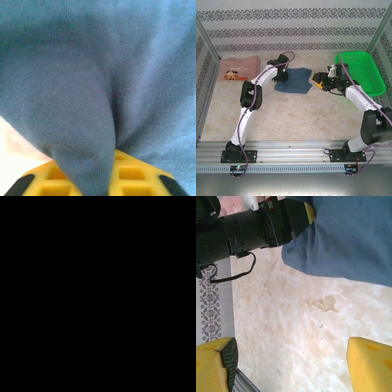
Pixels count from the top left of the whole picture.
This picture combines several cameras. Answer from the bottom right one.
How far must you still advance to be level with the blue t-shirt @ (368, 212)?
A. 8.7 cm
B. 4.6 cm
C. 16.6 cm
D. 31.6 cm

C

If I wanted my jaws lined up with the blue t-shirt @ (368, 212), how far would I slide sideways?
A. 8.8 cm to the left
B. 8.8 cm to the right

B

